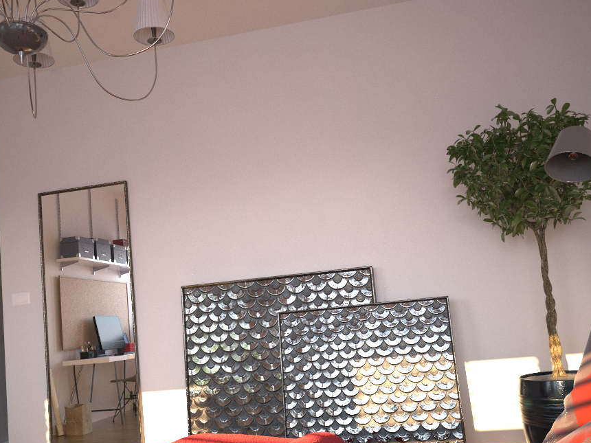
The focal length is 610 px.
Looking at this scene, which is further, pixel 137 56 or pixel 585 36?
pixel 137 56

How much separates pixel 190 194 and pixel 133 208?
1.39ft

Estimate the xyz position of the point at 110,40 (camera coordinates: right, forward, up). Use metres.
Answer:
(-1.23, 4.11, 1.20)

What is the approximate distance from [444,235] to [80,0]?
7.84 ft

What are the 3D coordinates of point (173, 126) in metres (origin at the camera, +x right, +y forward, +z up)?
(-0.84, 4.21, 0.65)

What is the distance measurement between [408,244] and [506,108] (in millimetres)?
1022

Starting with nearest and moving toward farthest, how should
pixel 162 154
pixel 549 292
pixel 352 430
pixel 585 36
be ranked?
pixel 549 292 < pixel 352 430 < pixel 585 36 < pixel 162 154

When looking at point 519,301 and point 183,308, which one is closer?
point 519,301

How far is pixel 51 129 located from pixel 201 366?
204 centimetres

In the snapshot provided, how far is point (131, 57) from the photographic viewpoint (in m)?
4.34

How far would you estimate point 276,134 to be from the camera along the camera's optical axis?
4.05 m

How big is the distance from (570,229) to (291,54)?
2.07 meters

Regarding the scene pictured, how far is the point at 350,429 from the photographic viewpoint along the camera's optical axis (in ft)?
11.3

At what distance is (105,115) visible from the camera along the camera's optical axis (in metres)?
4.33

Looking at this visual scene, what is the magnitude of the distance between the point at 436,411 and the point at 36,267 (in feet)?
9.45

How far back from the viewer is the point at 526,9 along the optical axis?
3.82 meters

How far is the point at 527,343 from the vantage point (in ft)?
11.7

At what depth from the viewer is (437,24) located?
12.9 ft

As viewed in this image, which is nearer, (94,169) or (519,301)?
(519,301)

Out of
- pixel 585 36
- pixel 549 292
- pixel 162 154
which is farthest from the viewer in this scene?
pixel 162 154

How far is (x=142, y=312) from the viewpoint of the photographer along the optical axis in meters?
4.08

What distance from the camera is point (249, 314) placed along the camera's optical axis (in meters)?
3.83

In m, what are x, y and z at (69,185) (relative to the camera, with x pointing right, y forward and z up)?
(-1.60, 4.32, 0.26)
